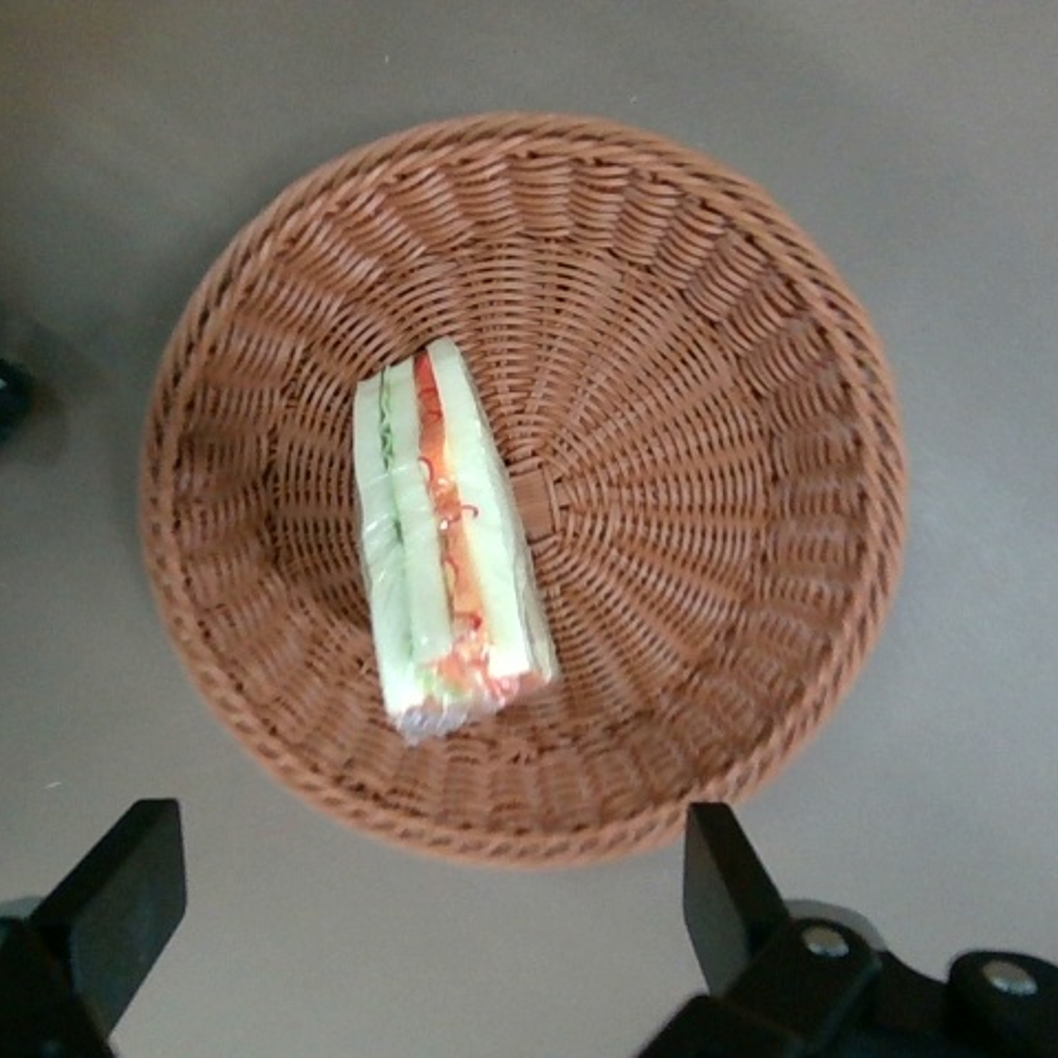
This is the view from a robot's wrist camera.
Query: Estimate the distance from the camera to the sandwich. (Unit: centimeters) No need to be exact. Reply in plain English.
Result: It's roughly 28 cm from the lens.
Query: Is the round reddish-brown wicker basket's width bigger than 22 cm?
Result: Yes
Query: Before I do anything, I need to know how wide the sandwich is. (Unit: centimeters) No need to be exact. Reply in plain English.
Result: It measures about 6 cm.
